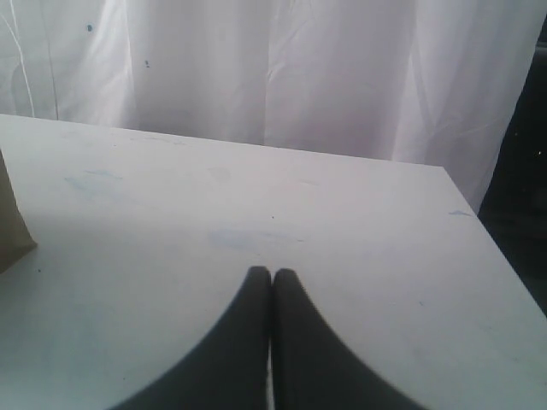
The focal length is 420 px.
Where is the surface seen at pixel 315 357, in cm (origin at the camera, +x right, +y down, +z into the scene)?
(0.8, 3.0, 7.4)

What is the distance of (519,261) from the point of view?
178.4 cm

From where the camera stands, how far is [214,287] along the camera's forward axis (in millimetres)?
399

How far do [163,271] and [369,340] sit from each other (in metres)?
0.202

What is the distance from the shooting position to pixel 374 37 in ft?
2.350

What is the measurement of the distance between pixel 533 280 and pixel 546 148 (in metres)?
0.561

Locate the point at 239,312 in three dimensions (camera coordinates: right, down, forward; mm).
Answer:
(-7, 27, 90)

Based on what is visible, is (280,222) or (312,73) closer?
(280,222)

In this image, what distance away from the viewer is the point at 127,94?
795 millimetres

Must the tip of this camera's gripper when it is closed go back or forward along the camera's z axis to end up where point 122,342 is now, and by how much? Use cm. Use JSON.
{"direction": "forward", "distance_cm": 21.3}

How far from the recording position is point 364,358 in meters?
0.342

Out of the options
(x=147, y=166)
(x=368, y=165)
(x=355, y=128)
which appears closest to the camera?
(x=147, y=166)

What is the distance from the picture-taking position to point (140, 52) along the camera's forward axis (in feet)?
2.479

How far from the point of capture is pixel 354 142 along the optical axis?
802 mm

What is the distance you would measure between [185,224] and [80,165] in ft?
0.696

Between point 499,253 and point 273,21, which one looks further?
point 273,21

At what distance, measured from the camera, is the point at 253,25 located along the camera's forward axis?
0.721 m

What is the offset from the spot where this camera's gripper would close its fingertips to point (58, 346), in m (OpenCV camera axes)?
(-0.163, 0.089, 0.204)

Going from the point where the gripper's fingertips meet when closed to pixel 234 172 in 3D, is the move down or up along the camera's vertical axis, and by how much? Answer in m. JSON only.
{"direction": "up", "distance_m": 0.054}

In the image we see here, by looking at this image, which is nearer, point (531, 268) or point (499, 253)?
point (499, 253)

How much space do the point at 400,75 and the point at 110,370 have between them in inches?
25.30

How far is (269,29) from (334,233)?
1.311ft

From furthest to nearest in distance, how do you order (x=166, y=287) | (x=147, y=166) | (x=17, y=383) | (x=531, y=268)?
(x=531, y=268) → (x=147, y=166) → (x=166, y=287) → (x=17, y=383)

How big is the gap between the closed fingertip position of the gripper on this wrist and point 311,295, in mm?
293

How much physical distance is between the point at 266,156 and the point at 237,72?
179 millimetres

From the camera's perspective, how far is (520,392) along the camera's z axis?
32.8cm

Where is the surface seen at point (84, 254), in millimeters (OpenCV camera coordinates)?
(-188, 67, 424)
